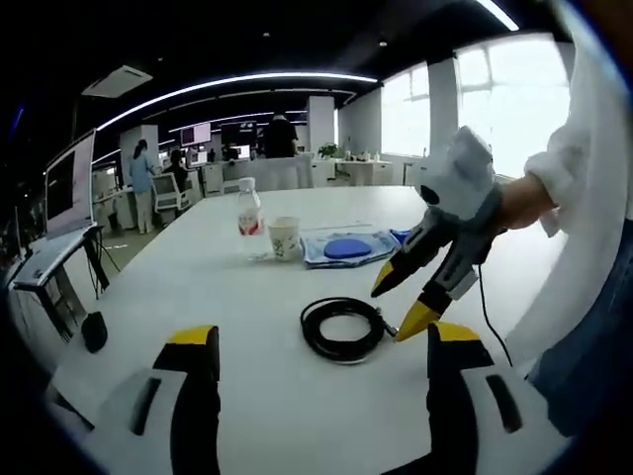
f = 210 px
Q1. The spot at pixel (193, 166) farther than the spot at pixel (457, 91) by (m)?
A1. about 1.13 m

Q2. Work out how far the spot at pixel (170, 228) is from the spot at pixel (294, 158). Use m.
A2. about 0.91 m

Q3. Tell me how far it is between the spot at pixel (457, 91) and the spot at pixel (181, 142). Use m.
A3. about 4.38 m

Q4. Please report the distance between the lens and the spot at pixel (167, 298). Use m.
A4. about 0.30 m

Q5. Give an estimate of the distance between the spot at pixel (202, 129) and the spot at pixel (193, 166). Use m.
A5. about 0.69 m

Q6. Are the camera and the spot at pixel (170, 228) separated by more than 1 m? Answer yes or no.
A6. no

